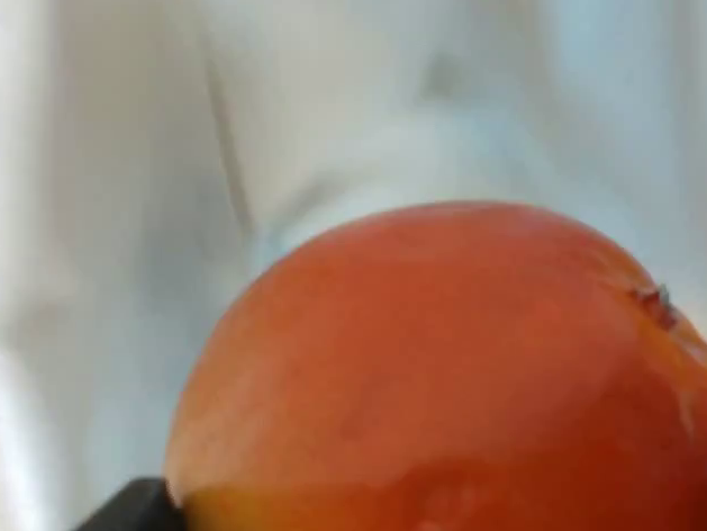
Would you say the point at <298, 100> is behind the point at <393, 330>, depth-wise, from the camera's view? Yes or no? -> yes
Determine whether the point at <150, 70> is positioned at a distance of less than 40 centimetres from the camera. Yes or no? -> yes
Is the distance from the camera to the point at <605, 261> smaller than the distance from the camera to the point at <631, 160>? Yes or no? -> yes
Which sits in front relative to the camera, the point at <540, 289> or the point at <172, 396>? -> the point at <540, 289>
